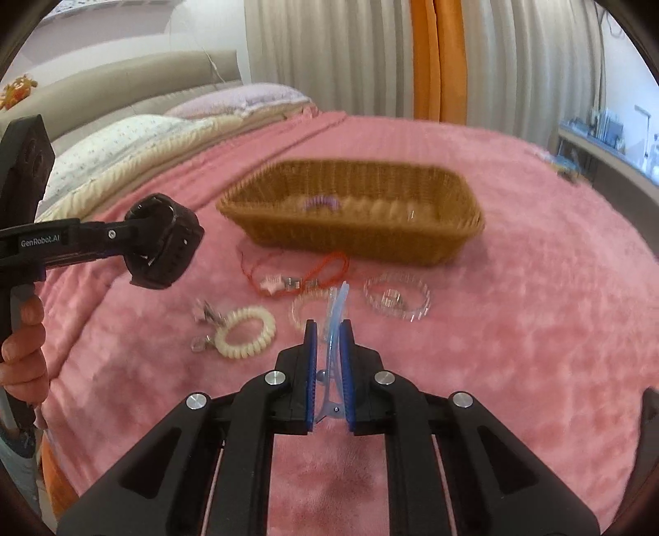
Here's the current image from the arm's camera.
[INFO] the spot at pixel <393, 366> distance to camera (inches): 6.6
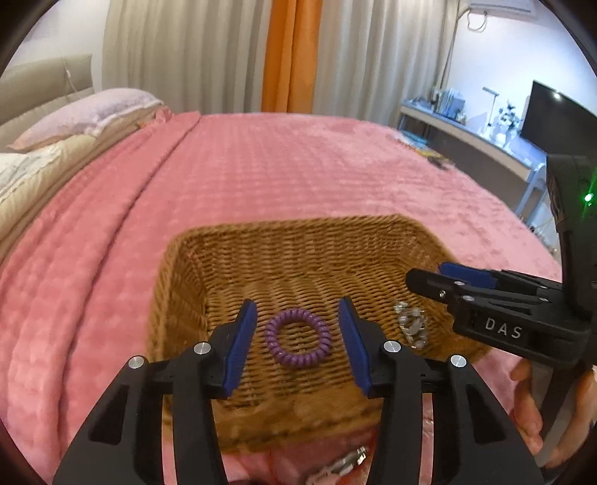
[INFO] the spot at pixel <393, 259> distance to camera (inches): 10.8
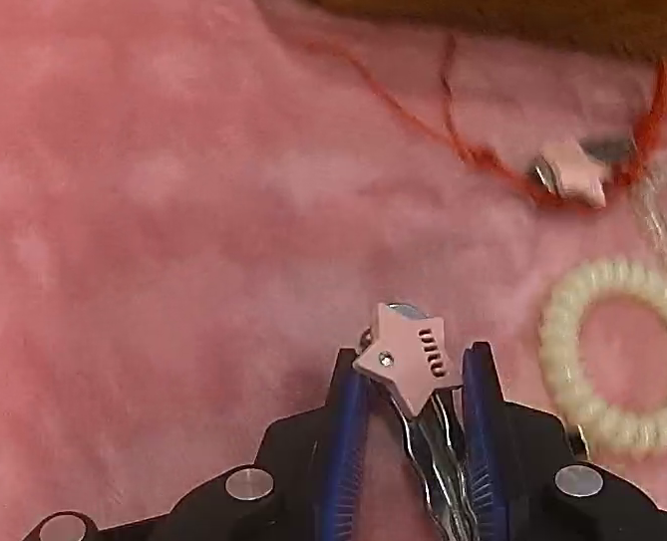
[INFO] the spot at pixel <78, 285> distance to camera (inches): 4.6
